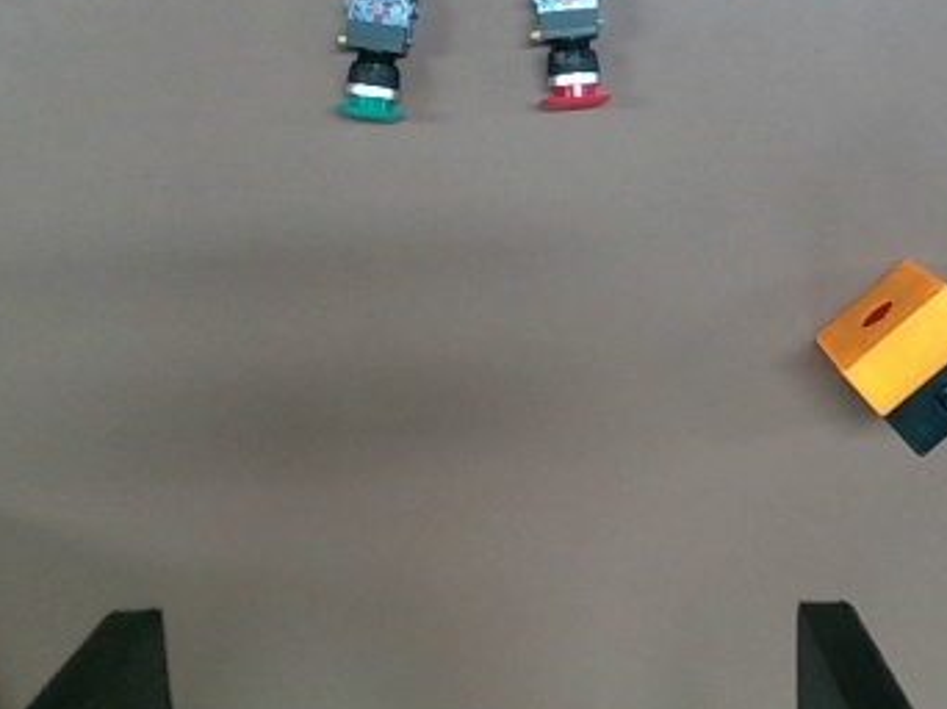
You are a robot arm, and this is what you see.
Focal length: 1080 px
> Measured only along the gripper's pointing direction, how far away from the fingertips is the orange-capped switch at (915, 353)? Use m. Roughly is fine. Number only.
0.40
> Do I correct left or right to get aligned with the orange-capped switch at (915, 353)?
right
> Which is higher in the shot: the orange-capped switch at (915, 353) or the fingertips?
the orange-capped switch at (915, 353)
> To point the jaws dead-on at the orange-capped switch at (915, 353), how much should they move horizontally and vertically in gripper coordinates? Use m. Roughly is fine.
0.21 right; 0.05 down
